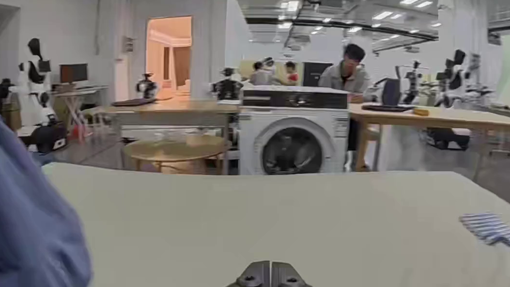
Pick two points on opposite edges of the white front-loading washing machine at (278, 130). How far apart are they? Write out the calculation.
Real size ≈ 58.7 cm
Edges: (239, 130), (348, 130)
Size in the image = 348 − 239 = 109 px
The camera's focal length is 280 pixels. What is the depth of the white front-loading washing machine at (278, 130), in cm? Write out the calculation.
Distance = focal length × real size ÷ size in the image = 280 × 58.7 ÷ 109 = 150.8 cm
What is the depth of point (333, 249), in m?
0.54
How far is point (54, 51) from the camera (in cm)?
406.6
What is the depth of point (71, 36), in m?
4.49
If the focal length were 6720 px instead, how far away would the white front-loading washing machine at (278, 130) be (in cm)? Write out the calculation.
Distance = focal length × real size ÷ size in the image = 6720 × 58.7 ÷ 109 = 3618.9 cm
